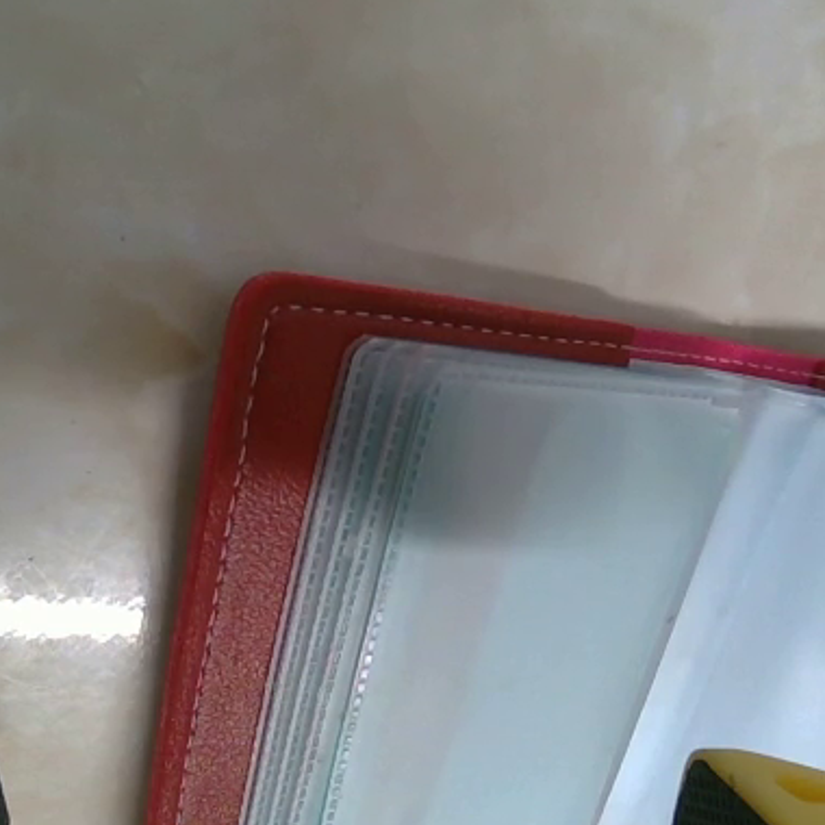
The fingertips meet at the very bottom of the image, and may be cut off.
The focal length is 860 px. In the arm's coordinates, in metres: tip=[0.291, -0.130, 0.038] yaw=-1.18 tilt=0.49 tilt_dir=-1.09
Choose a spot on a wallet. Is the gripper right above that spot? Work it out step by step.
Wallet: at (519, 559)
Spot straight below the gripper: (272, 698)
Gap right in the picture ≈ 0.033 m
Gap up in the picture ≈ 0.015 m
Picture right, in the arm's axes = (cos(yaw), sin(yaw)) = (cos(-1.18), sin(-1.18)) = (0.381, -0.925)
Picture up, in the arm's axes = (-sin(yaw), cos(yaw)) = (0.925, 0.381)
Move = gap right × picture right + gap up × picture up = 0.033 × (0.381, -0.925) + 0.015 × (0.925, 0.381) = (0.026, -0.025) m
New position = tip + move = (0.291, -0.130) + (0.026, -0.025) = (0.317, -0.155) m
Length of the move = √(0.026² + (-0.025)²) = 0.036 m
Lined up (within 0.02 m)? 0.036 ≥ 0.02, so no
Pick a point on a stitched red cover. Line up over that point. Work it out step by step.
Stitched red cover: at (296, 324)
Spot straight below the gripper: (272, 698)
Gap right in the picture ≈ 0.004 m
Gap up in the picture ≈ 0.047 m
Picture right, in the arm's axes = (cos(yaw), sin(yaw)) = (cos(-1.18), sin(-1.18)) = (0.381, -0.925)
Picture up, in the arm's axes = (-sin(yaw), cos(yaw)) = (0.925, 0.381)
Move = gap right × picture right + gap up × picture up = 0.004 × (0.381, -0.925) + 0.047 × (0.925, 0.381) = (0.045, 0.014) m
New position = tip + move = (0.291, -0.130) + (0.045, 0.014) = (0.336, -0.116) m
Length of the move = √(0.045² + 0.014²) = 0.047 m
Lined up before moving (within 0.02 m)? 0.047 ≥ 0.02, so no
